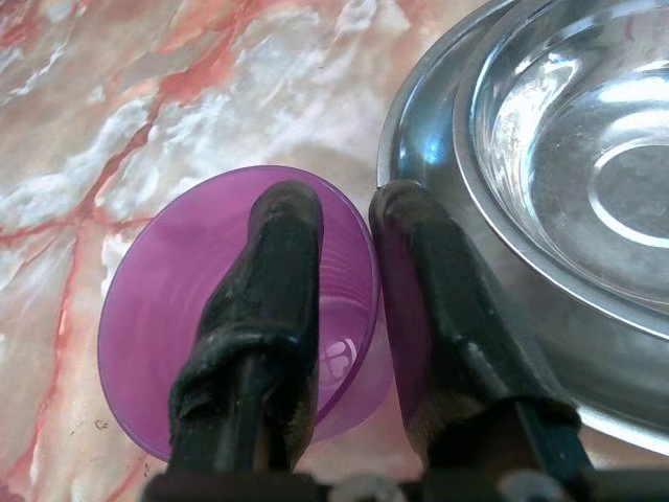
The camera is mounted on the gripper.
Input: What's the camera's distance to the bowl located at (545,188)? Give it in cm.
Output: 16.8 centimeters
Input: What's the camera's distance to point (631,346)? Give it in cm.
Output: 11.9 centimeters
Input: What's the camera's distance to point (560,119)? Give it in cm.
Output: 17.1 centimeters
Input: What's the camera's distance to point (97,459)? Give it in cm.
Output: 18.5 centimeters
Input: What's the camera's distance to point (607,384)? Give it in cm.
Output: 11.8 centimeters
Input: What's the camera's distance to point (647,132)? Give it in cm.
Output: 16.5 centimeters
